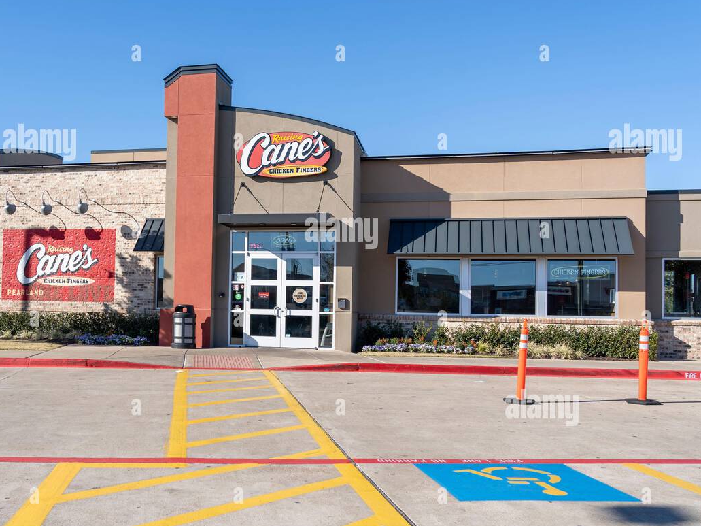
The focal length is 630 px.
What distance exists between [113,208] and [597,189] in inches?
601

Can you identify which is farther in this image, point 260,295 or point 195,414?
point 260,295

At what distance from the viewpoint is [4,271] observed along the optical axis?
21.2 meters

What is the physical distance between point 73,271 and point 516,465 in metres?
17.8

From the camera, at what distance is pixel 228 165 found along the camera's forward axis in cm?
1828

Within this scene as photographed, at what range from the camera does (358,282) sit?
19.6 metres

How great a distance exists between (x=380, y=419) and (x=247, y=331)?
31.3ft

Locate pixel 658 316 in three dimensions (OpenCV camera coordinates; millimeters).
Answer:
(9321, 1605, 19327)

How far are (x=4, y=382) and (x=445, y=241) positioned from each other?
40.2 feet

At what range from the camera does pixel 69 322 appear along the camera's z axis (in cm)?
2007

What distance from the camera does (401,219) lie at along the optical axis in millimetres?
19806

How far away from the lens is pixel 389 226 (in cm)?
1977

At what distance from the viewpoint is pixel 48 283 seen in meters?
20.9

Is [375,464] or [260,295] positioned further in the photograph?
[260,295]

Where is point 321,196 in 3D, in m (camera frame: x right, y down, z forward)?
(-0.82, -1.90, 18.04)

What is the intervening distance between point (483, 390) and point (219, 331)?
8.62 m

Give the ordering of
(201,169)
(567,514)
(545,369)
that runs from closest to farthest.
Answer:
(567,514), (545,369), (201,169)

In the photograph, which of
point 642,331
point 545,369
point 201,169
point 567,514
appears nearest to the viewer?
point 567,514

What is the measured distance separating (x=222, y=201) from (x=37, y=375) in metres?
7.43

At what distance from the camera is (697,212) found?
64.0ft

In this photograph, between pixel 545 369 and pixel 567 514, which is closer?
pixel 567 514

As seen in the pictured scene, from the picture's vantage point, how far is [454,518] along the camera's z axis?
16.5 feet

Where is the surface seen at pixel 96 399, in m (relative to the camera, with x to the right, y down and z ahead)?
(-4.01, 2.16, 9.95)
